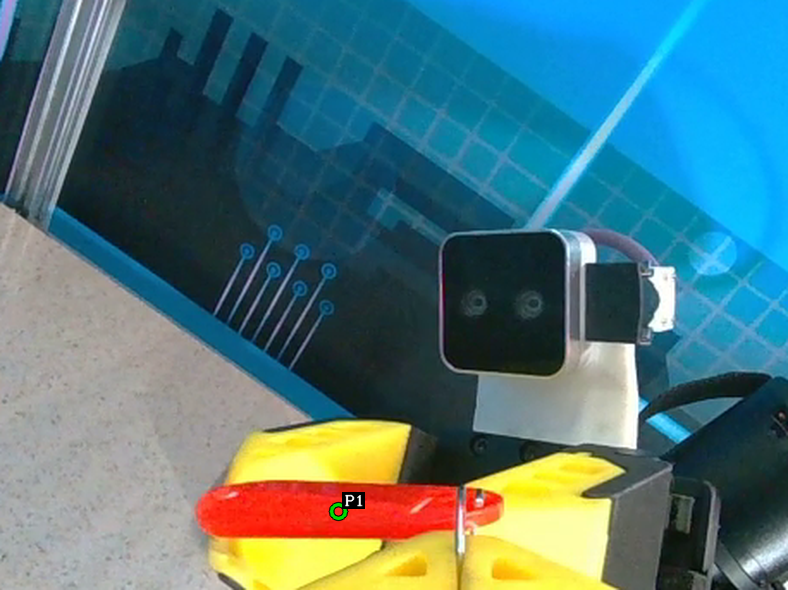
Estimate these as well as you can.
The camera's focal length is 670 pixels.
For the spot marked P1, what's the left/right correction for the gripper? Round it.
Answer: Left by 0.02 meters
